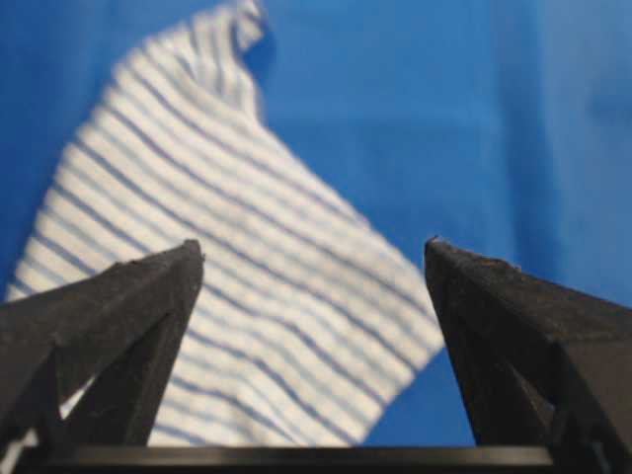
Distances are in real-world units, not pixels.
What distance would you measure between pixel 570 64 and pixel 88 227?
0.343 m

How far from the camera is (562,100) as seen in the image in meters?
0.426

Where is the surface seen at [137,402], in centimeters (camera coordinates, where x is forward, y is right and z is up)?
(12.8, -3.4, -3.5)

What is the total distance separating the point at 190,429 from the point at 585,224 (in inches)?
10.75

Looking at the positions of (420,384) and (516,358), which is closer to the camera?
(516,358)

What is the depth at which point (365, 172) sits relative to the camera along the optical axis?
16.36 inches

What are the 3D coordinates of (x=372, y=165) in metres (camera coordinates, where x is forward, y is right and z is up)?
(0.417, 0.045, 0.044)

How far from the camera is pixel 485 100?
432mm

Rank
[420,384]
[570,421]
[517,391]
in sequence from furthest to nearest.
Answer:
[420,384] > [517,391] > [570,421]

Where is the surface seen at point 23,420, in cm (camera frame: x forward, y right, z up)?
(8.8, -4.0, -2.7)

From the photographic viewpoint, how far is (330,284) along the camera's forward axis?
39.1cm

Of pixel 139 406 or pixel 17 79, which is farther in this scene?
pixel 17 79

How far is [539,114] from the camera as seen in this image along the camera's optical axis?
1.394 feet

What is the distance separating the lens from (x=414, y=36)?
1.461ft

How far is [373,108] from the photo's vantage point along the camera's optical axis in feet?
1.411

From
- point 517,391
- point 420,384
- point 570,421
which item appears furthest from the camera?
point 420,384

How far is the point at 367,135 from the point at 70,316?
338mm

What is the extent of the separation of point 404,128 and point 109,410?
33.4 cm

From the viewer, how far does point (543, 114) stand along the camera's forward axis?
16.72 inches

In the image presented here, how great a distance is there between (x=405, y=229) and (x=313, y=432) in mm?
137

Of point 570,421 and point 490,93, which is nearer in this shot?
point 570,421

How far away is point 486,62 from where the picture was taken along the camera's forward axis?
17.31 inches

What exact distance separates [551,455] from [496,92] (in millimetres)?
376
